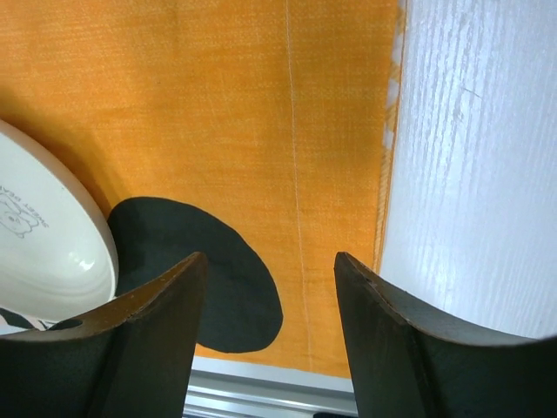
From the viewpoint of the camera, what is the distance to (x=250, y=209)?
0.699 ft

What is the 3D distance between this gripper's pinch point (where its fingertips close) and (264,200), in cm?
6.4

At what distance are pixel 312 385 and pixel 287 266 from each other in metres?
0.149

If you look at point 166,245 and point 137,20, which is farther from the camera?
point 166,245

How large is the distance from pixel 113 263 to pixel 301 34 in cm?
19.1

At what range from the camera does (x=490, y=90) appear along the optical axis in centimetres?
15.1

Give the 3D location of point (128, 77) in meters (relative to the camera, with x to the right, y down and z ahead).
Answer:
(-0.081, -0.073, 0.182)

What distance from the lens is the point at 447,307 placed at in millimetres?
228

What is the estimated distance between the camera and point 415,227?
19.9 centimetres

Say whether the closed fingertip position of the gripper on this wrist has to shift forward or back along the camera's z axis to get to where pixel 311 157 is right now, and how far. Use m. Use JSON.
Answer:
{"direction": "forward", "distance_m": 0.036}

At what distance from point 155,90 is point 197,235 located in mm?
98

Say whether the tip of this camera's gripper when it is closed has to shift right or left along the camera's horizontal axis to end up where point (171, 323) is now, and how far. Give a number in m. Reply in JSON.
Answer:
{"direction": "left", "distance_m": 0.027}

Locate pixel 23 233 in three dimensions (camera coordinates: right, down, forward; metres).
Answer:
(-0.208, 0.018, 0.275)

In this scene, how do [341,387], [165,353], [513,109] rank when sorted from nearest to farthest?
[165,353]
[513,109]
[341,387]

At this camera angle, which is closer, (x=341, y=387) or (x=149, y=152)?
(x=149, y=152)

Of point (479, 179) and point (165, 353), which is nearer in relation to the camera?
point (165, 353)

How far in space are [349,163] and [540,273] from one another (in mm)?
132

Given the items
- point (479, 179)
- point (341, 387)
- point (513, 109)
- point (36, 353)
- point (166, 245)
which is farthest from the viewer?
point (341, 387)

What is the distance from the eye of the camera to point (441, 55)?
148 millimetres

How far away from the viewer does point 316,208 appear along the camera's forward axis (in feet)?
0.665

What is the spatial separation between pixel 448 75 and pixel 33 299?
0.364 meters

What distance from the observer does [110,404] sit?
6.5 centimetres

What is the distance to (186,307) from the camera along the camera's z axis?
116 millimetres

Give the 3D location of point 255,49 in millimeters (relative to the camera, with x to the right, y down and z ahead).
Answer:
(-11, -77, 161)

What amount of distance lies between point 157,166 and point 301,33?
11.5cm

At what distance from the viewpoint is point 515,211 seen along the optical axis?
18.0 cm

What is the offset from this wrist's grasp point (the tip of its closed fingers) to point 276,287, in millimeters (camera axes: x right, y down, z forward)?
(2, 35, 98)
